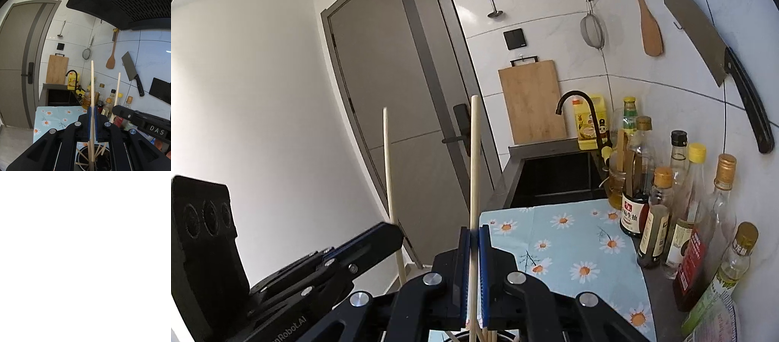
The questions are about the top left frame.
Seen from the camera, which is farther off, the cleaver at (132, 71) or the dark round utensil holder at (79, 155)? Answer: the cleaver
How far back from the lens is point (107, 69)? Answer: 65.1 cm
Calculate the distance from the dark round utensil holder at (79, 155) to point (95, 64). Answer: 80.4 cm
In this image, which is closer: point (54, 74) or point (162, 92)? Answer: point (162, 92)
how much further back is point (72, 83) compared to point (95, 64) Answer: 22.5 cm
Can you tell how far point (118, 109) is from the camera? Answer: 13.6 cm
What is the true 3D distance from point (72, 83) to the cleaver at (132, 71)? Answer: 78.8 cm
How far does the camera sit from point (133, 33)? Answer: 39.8 cm
